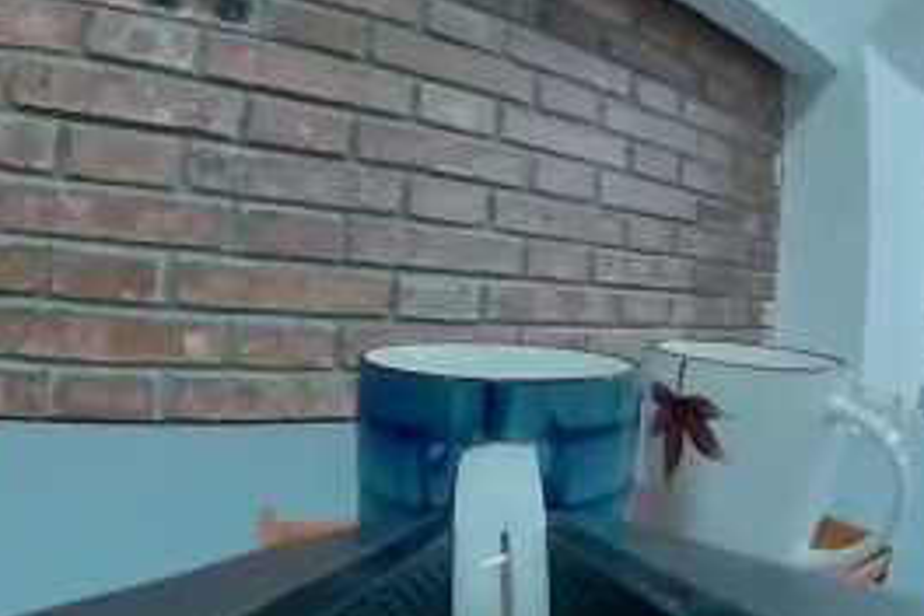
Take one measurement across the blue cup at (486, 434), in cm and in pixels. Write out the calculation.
Actual size ≈ 6.7 cm
Edge pixels: (358, 434), (638, 434)
Size in pixels = 638 - 358 = 280 px
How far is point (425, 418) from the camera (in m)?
0.11
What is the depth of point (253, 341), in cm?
51.7
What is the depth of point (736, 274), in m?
0.94
